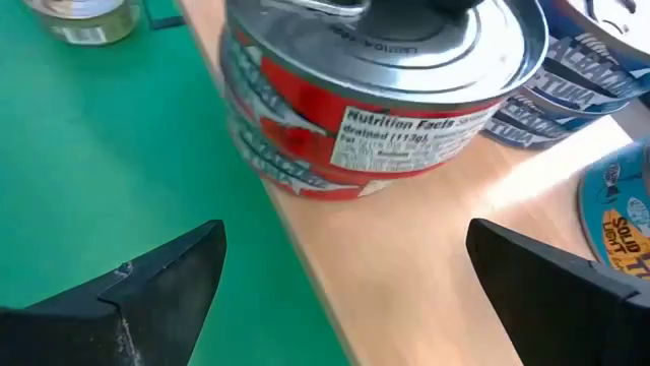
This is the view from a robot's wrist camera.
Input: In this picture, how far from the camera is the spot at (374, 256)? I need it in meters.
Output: 0.124 meters
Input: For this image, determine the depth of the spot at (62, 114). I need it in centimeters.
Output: 27.2 centimeters
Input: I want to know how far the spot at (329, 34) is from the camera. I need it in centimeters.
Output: 8.0 centimeters
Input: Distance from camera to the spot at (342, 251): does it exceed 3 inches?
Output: yes
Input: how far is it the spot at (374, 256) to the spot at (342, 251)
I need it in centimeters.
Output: 1.2 centimeters
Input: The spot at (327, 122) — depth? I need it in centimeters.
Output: 8.4 centimeters
